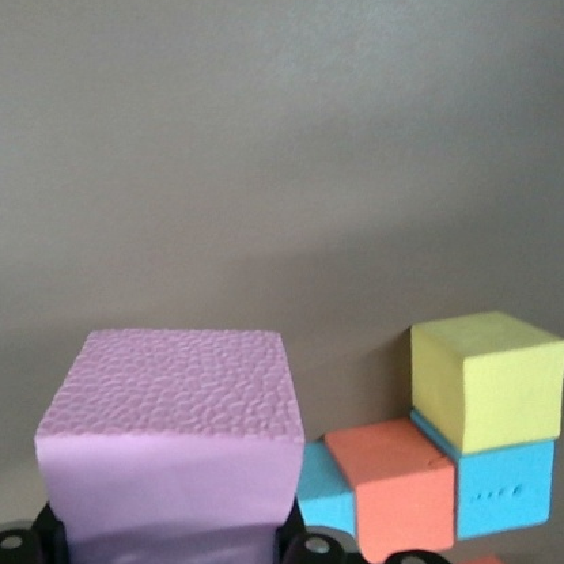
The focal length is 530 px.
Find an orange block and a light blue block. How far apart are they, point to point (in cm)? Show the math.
Orange block: at (401, 477), depth ≈ 30.5 cm
Light blue block: at (503, 484), depth ≈ 31.3 cm
Gap across the image ≈ 6.5 cm
Depth gap = 31.3 − 30.5 = 0.8 cm
Straight-line distance = √(gap across the image² + depth gap²) = √(6.5² + 0.8²) = 6.5 cm
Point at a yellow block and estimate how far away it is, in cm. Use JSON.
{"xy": [488, 370], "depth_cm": 29.1}
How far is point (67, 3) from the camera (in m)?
0.269
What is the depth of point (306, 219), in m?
0.315
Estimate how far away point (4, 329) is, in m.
0.315
